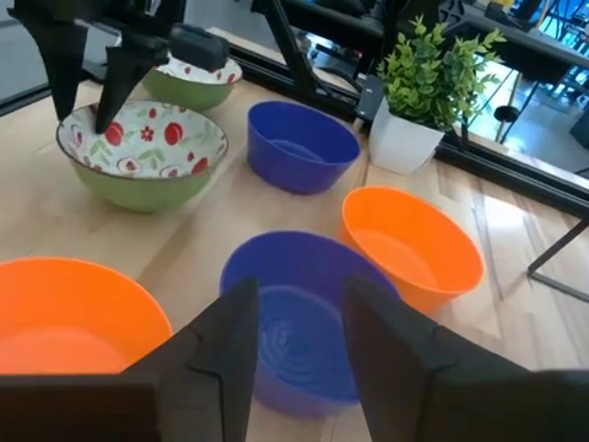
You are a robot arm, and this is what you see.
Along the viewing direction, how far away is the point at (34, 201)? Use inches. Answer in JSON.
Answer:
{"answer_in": 10.7}
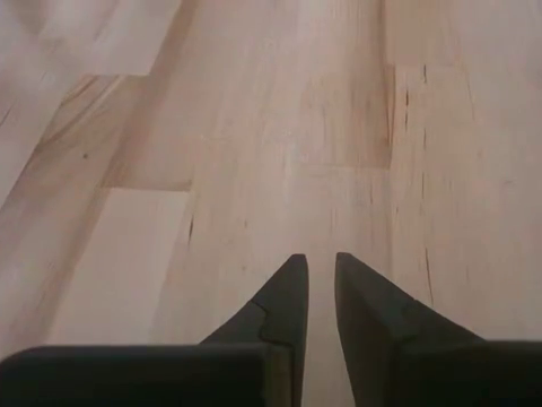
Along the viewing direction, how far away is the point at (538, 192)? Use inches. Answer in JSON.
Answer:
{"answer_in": 6.0}
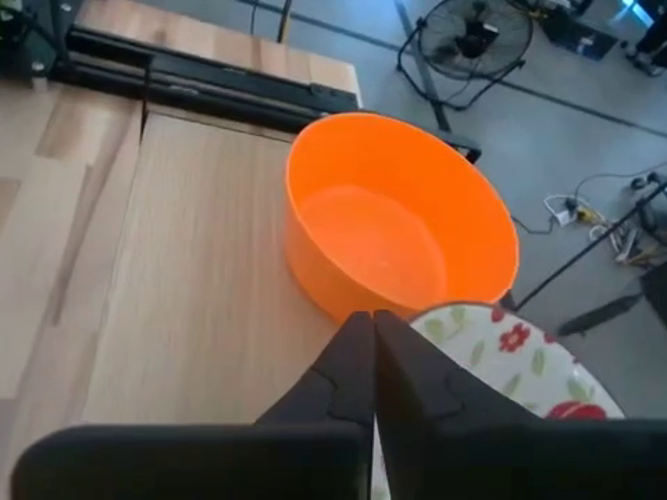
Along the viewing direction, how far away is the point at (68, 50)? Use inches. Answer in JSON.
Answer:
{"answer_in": 16.8}
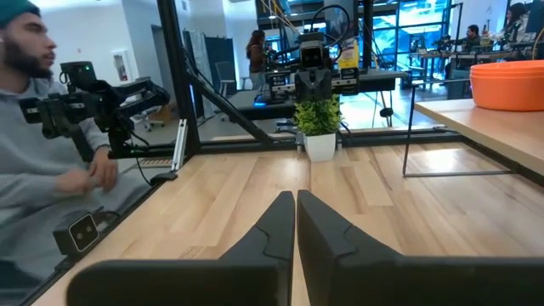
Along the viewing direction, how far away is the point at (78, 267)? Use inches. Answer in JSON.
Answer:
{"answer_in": 14.8}
